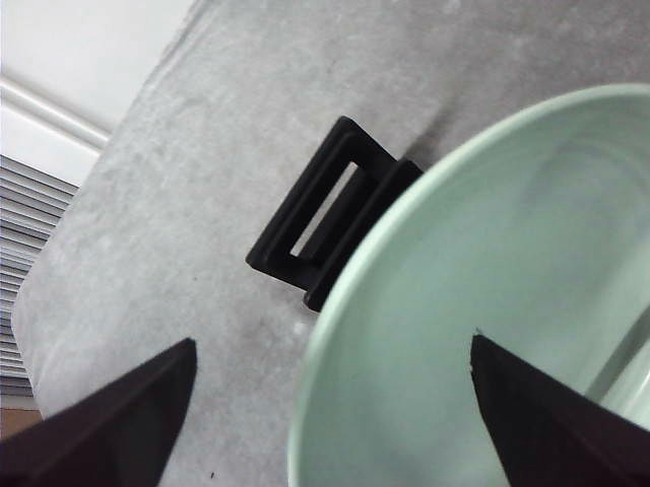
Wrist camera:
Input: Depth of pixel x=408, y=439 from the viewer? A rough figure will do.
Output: 0.16 m
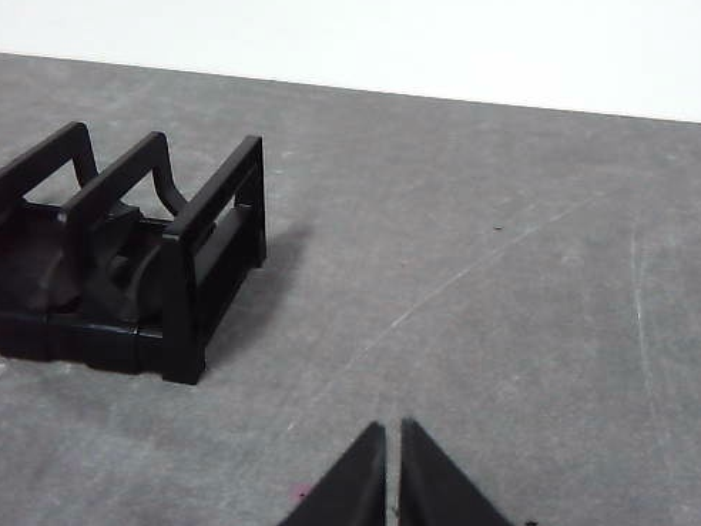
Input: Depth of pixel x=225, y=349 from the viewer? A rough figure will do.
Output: 0.32 m
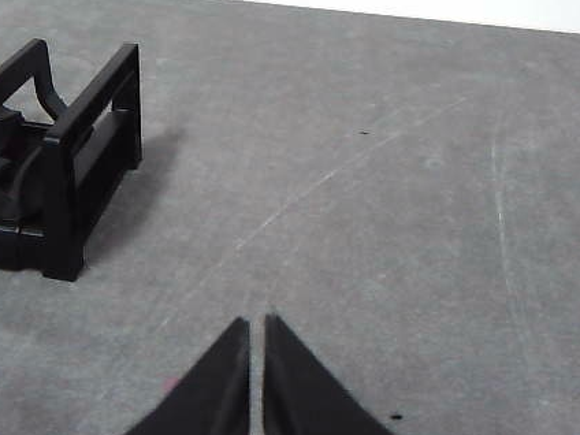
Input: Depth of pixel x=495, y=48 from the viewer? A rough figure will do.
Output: 0.63 m
